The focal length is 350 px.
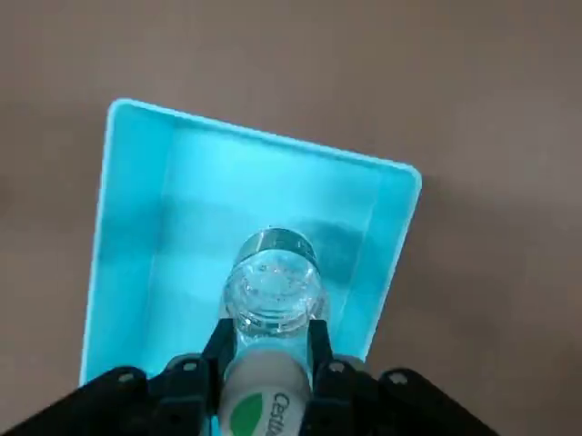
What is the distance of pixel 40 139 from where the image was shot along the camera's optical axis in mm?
375

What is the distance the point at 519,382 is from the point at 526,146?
269 millimetres

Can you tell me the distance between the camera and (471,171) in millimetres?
357

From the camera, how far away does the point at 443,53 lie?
0.335 meters

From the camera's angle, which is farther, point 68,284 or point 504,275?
point 68,284

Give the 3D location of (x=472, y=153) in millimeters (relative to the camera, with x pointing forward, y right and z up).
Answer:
(353, 181, 71)

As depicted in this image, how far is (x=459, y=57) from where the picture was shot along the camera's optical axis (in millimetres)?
335

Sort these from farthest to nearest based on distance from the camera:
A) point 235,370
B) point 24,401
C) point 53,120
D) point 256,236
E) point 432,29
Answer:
point 24,401, point 53,120, point 432,29, point 256,236, point 235,370

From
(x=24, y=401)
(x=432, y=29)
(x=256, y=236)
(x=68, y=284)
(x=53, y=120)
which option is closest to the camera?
(x=256, y=236)

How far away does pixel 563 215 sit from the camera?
14.21 inches

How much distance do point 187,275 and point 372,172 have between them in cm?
23.1

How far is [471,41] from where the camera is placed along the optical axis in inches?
13.04

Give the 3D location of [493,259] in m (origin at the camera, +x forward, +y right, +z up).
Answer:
(0.375, 0.215, -0.039)

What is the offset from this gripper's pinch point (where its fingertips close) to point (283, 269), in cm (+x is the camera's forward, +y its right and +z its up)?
(3.3, 0.3, 2.6)

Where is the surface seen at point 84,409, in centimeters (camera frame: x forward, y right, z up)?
(8.9, -5.3, -4.7)

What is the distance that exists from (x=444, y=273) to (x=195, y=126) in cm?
30.6

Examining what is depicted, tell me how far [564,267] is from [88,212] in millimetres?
520

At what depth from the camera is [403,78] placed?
1.121 feet

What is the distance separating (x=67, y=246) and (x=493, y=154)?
471 mm

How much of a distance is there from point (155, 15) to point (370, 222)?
0.296 meters

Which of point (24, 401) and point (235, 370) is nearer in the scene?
point (235, 370)

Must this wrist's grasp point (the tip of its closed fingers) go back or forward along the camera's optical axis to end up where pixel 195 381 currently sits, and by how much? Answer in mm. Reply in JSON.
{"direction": "back", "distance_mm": 56}

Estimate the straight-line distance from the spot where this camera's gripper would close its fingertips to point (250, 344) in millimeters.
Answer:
23

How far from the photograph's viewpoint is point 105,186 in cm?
27.4

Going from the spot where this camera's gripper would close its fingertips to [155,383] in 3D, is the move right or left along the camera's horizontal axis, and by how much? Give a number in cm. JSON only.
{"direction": "left", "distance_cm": 3.4}

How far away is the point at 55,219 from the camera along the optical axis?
393 mm

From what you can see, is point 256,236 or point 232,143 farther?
point 232,143
